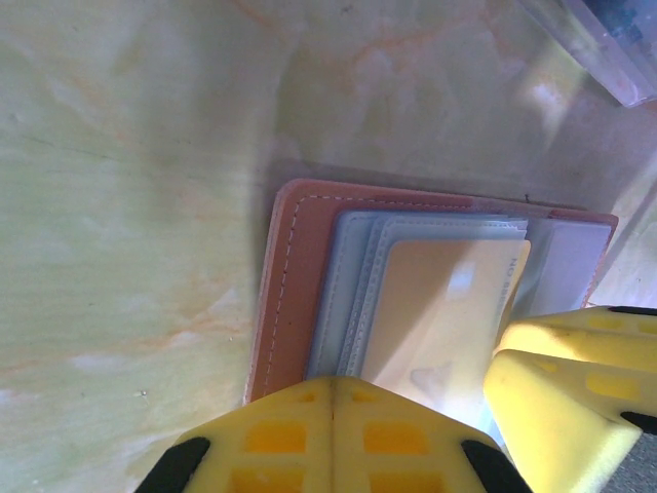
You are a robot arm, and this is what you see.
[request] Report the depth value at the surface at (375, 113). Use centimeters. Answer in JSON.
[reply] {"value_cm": 8.5}
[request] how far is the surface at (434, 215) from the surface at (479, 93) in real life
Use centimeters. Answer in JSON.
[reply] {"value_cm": 3.5}
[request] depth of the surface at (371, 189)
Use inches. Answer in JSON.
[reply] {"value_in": 3.3}
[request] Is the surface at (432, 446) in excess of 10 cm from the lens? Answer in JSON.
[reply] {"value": false}
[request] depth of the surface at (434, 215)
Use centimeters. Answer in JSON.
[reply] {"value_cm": 9.4}
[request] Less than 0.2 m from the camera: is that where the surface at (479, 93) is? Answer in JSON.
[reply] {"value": true}
